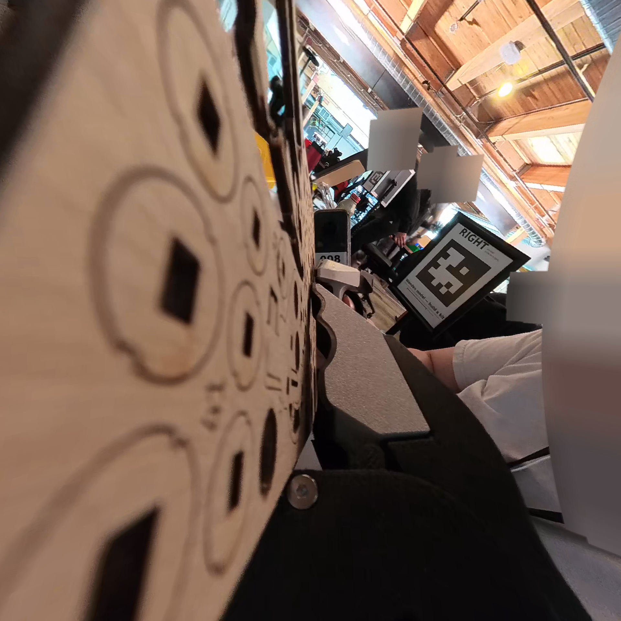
Question: farther from camera: the spot at (164, 332) than the spot at (375, 202)?
A. No
B. Yes
Answer: A.

Question: Distance, the spot at (351, 305) to the spot at (253, 302)?
A. 19.9 cm
B. 28.1 cm
Answer: A.

Question: Say the depth of the spot at (399, 493).
A. 3.2 cm
B. 2.1 cm
C. 5.0 cm
Answer: C.

Question: Give the 3D distance separating the spot at (399, 493) and the spot at (400, 20).
A. 686.6 cm
B. 1237.9 cm
Answer: A.

Question: How far into the scene is the spot at (519, 384), counting from the camera?
A. 16.3 cm
B. 28.8 cm
Answer: B.

